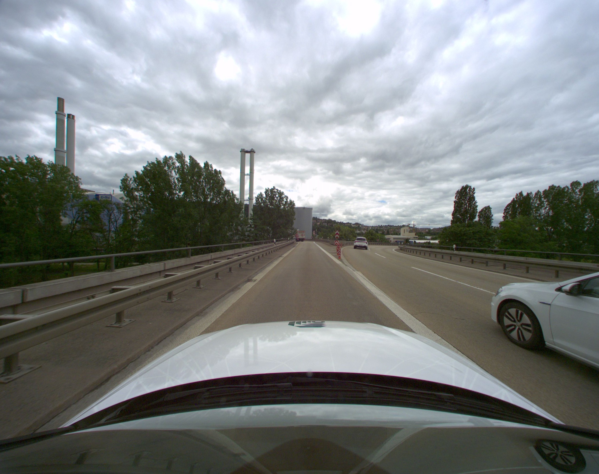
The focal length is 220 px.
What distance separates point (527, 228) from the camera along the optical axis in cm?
5350

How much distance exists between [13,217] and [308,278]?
55302 mm

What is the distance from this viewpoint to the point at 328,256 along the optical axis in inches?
689

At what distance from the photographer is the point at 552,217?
58.4m

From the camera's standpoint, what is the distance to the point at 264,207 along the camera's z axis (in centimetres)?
4581

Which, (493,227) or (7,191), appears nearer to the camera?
(7,191)

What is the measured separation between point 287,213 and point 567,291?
43.1 metres

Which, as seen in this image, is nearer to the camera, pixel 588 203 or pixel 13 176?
pixel 13 176

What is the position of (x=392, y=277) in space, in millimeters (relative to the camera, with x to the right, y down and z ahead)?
(3407, 1570, 8592)

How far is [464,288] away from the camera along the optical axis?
688 cm

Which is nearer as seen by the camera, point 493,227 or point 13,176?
point 13,176

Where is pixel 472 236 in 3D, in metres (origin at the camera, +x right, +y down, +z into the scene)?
(37.14, 0.13, 49.27)

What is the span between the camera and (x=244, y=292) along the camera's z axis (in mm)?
6053

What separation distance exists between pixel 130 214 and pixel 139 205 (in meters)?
4.10

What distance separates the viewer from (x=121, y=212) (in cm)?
4453

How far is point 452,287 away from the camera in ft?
23.2

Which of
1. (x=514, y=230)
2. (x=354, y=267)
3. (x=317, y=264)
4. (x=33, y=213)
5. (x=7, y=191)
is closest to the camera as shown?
(x=354, y=267)

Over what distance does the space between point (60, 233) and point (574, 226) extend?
116 metres

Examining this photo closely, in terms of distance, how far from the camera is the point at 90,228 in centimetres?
3830

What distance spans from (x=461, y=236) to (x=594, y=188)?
1677 inches

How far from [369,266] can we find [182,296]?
28.6 feet

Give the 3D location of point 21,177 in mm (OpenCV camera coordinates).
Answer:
(-46719, -9440, 37073)

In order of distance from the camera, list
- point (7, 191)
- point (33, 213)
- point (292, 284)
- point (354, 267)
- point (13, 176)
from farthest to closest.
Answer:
point (33, 213) > point (7, 191) > point (13, 176) > point (354, 267) > point (292, 284)
